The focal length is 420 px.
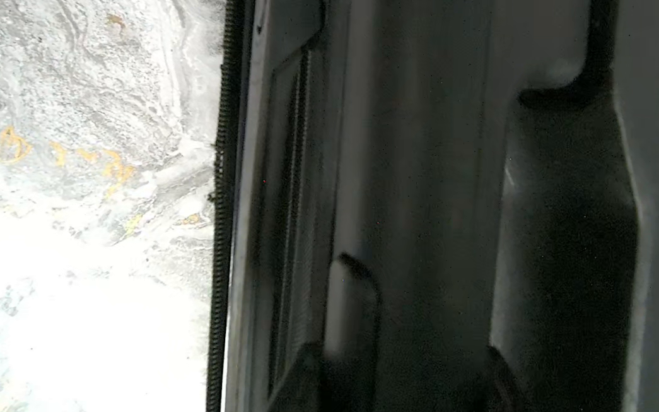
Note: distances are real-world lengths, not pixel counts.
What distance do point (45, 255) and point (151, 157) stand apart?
0.066 m

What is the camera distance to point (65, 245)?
0.833ft

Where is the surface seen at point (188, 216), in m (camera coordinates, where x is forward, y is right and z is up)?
(0.267, -0.078, -0.003)

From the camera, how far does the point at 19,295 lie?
254 millimetres

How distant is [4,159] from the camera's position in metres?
0.238

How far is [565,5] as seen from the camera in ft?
0.214

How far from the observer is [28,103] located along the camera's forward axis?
23.5 centimetres

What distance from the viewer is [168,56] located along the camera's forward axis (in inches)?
9.67

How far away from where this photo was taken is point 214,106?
0.257 m

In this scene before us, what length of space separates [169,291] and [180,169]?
66 millimetres

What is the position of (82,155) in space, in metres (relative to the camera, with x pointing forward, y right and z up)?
(0.246, -0.125, 0.027)

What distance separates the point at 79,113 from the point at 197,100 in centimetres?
5.6

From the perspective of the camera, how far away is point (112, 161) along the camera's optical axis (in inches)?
9.88

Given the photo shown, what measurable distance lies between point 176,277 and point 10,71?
0.127 m

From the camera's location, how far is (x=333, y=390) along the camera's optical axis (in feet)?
0.262

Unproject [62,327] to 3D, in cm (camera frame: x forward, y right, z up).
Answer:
(26.2, -13.5, -5.6)

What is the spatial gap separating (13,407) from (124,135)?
0.457 ft
